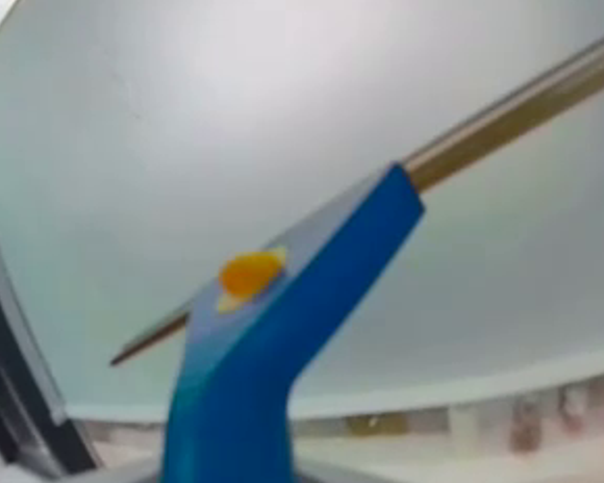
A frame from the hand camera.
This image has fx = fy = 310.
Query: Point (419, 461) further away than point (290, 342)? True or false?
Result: true
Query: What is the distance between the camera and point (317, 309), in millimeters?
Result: 78 millimetres
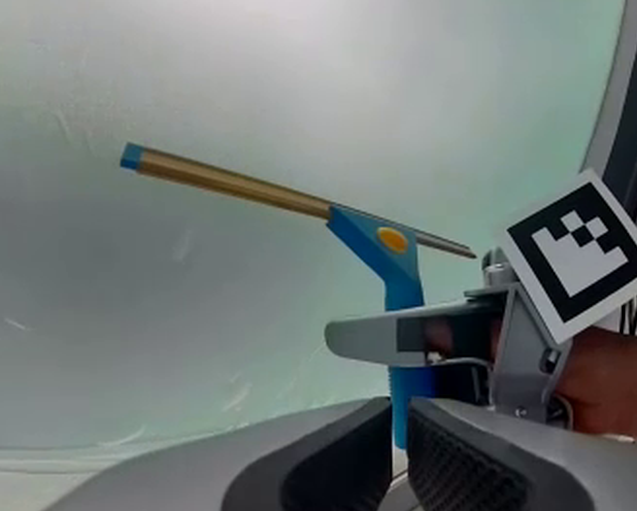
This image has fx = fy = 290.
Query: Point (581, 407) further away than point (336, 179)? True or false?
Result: false
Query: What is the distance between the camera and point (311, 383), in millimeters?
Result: 289 millimetres
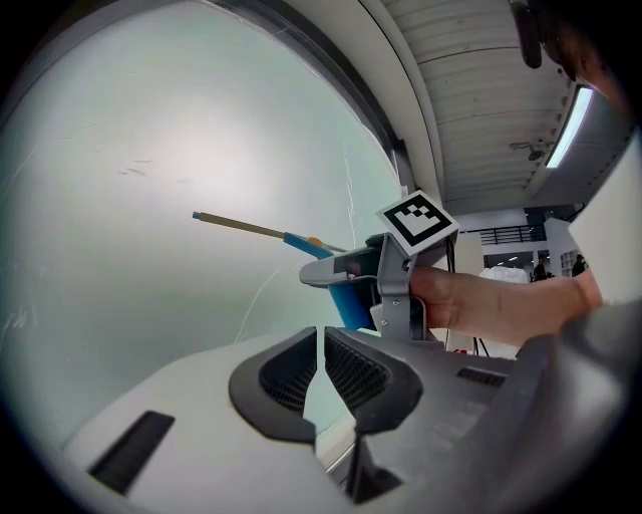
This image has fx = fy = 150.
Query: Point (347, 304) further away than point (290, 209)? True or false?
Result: false
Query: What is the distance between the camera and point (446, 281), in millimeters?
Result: 121 millimetres
